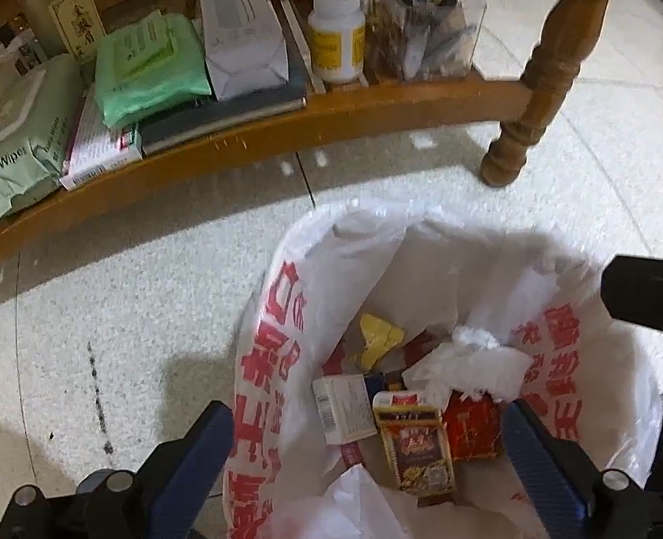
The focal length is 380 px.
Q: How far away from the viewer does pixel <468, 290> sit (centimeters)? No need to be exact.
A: 25 centimeters
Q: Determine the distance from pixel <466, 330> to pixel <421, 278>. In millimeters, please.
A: 79 millimeters
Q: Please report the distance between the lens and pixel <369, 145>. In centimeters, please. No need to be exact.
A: 52 centimeters
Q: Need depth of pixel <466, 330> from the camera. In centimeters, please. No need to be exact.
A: 29 centimeters
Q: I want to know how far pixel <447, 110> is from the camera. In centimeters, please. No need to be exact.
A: 34 centimeters
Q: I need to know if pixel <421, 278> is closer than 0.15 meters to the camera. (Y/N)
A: N
